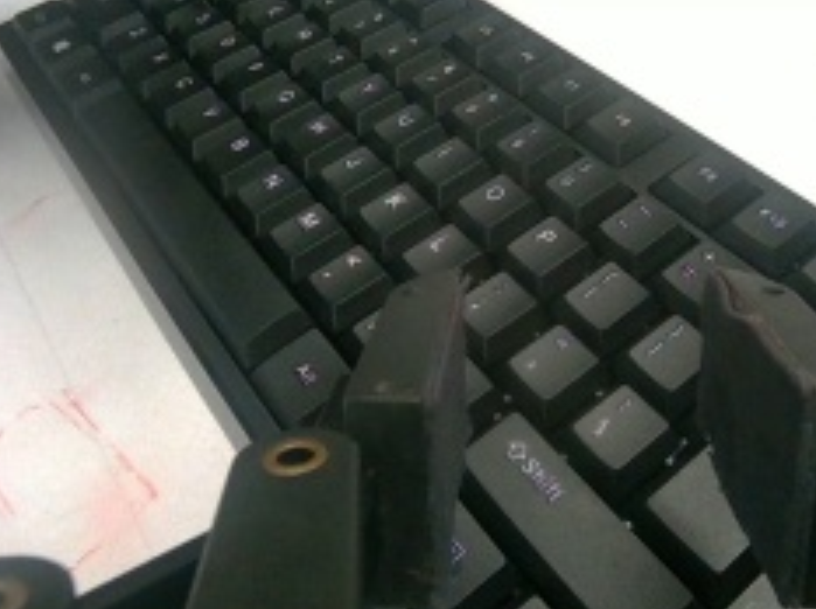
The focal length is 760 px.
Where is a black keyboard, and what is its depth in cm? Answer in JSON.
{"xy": [334, 138], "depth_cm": 19.7}
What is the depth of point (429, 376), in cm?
7.6
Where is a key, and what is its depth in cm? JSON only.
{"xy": [597, 575], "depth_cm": 12.4}
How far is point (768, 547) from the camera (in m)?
0.080
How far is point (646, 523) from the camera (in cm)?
13.1
